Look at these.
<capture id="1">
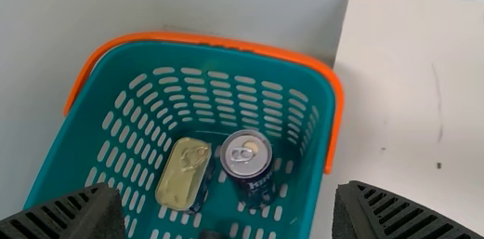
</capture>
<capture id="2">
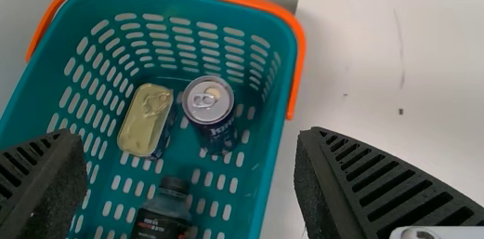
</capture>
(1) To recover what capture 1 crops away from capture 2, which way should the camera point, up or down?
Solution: Down.
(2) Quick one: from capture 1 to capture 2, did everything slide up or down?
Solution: Up.
